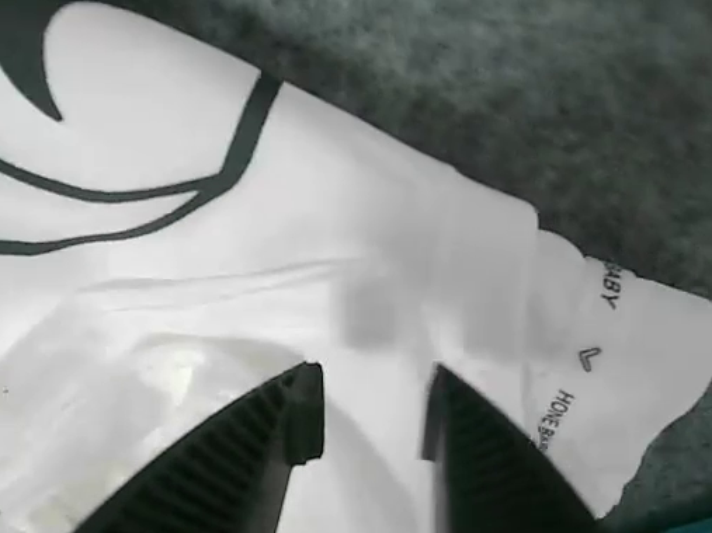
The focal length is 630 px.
What's the distance to the white shirt at x=323, y=253 from the camera position?
0.126 m or so.
What distance is pixel x=302, y=385 from the camera at?
The depth is 0.123 m.
How far back from the lens is pixel x=645, y=219?
I'd say 0.144 m.
What depth does the camera see pixel x=136, y=459 at?
0.154 m.
Tell me the distance from the camera to pixel x=318, y=509.
I'd estimate 0.160 m.
